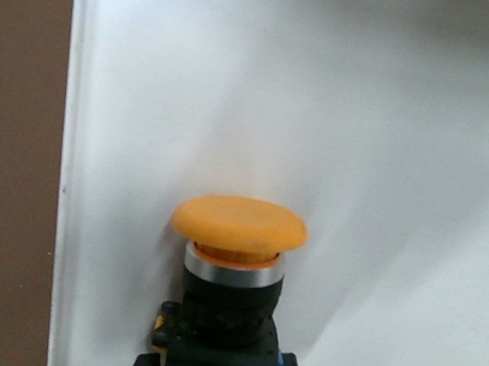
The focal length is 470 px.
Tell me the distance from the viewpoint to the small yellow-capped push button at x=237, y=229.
13.2 centimetres
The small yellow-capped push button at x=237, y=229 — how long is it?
4.0 centimetres
